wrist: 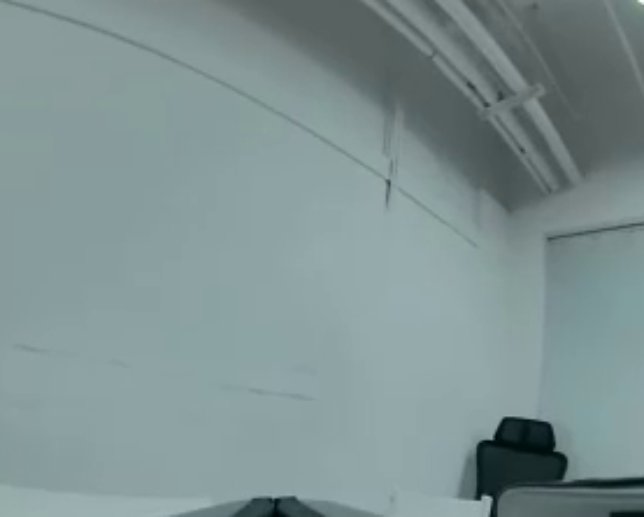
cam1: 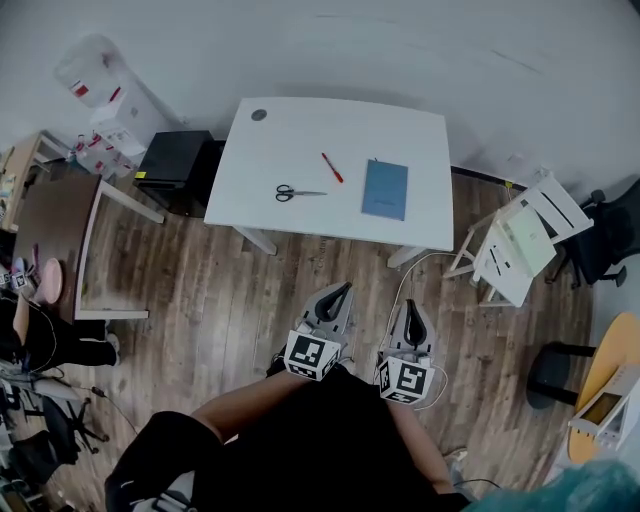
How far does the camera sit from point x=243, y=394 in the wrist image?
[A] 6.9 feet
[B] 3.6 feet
[B]
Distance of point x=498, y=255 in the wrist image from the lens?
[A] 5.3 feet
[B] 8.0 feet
[B]
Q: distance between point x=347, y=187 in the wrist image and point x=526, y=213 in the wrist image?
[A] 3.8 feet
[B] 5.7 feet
[B]
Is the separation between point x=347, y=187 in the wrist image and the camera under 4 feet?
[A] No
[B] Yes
[A]
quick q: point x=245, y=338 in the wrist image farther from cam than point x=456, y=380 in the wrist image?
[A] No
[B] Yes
[A]
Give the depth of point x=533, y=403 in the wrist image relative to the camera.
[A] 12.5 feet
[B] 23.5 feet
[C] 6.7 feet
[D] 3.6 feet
[C]
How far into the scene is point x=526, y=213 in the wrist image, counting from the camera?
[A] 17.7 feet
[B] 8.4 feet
[B]
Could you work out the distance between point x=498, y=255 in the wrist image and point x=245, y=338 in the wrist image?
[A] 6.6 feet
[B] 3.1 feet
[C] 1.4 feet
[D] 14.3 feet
[A]
